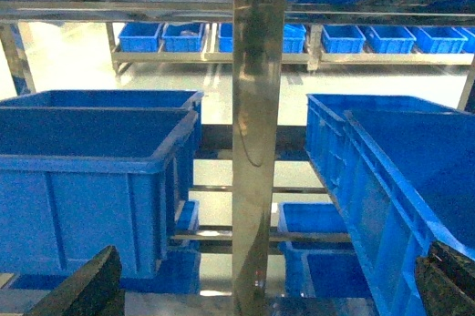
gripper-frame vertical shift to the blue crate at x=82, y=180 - Down: 0.17 m
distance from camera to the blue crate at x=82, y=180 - 0.44 m
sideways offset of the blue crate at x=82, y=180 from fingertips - Left: 0.20 m
